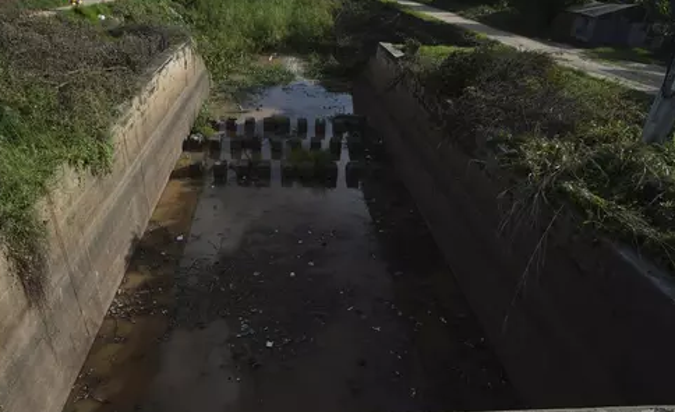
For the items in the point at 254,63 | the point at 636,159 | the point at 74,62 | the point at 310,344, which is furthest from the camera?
the point at 254,63

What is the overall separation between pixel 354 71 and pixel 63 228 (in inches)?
617

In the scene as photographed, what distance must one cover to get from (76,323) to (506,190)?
19.3 feet

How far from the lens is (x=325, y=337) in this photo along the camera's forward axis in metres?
6.59

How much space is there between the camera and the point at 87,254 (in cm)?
592

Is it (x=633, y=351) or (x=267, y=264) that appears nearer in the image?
(x=633, y=351)

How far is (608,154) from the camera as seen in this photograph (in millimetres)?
5660

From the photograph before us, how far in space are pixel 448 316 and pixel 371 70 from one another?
1187 centimetres

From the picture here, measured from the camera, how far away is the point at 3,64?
21.9 feet

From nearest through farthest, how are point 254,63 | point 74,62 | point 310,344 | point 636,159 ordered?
point 636,159, point 310,344, point 74,62, point 254,63

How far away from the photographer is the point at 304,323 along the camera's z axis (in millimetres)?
6767

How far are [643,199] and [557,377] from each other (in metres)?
2.17

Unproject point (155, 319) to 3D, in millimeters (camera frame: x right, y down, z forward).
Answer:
(-2752, 1704, 6628)

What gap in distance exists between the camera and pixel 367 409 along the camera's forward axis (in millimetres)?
5717

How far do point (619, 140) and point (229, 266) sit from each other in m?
6.06

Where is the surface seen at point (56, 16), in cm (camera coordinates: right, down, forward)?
(-760, -513, 1153)

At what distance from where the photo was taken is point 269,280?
7.53m

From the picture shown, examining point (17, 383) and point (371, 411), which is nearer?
point (17, 383)

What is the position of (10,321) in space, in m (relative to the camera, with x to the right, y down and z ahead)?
(-3.21, 1.14, 4.19)

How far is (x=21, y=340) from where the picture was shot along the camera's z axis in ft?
14.3

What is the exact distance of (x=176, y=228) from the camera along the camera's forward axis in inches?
347

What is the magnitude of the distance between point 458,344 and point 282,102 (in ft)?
37.7

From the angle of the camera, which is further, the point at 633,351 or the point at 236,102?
the point at 236,102
